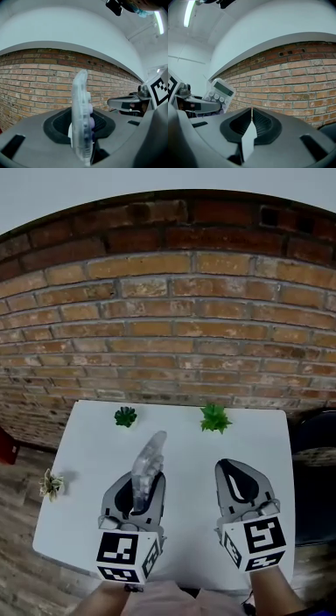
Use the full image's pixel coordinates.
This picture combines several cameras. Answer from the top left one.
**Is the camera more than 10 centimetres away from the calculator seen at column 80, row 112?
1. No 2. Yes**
1

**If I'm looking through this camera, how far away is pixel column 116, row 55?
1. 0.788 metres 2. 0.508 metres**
2

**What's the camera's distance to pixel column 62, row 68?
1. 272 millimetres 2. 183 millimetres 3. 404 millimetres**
3

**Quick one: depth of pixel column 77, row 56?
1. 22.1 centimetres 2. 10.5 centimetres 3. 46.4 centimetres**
3

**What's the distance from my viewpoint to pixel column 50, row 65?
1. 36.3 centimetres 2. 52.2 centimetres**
1

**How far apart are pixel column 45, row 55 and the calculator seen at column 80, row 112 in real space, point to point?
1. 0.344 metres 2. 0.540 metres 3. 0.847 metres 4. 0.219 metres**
2

